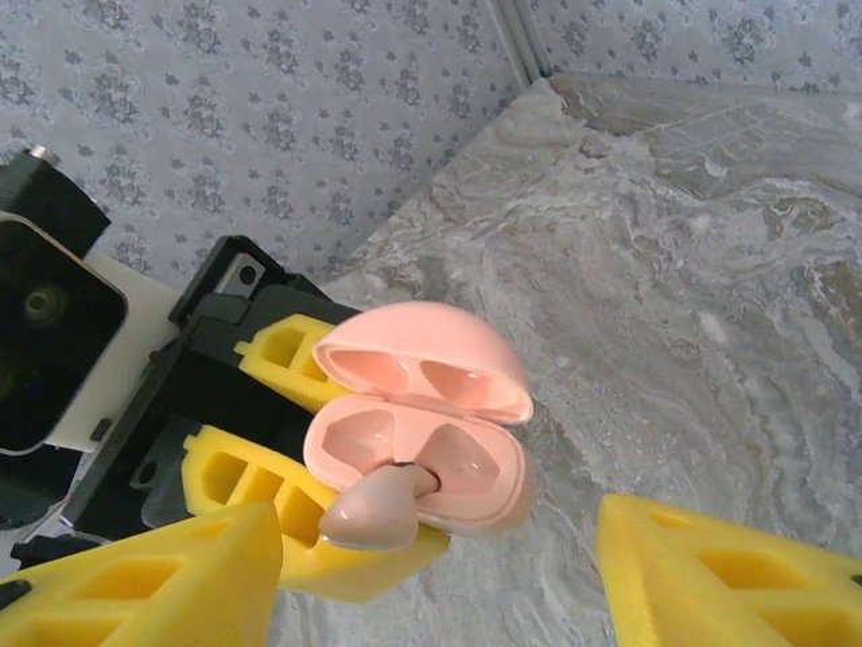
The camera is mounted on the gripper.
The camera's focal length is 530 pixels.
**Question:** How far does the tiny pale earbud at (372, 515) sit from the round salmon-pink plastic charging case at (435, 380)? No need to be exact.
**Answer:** 29 mm

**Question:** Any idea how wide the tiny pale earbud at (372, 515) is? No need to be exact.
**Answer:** 14 mm

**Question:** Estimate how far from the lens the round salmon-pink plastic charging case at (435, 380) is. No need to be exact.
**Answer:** 105 mm

